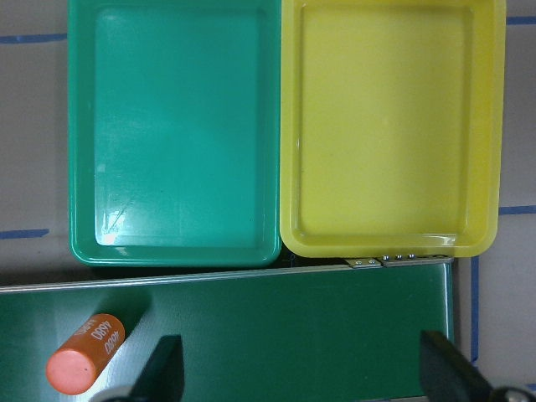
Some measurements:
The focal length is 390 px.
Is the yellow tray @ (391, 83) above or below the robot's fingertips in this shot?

Above.

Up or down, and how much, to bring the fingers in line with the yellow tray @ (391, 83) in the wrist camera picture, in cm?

Up by 16.7cm.

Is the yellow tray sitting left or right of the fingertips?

Right.

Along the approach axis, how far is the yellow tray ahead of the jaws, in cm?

Approximately 34.6cm.

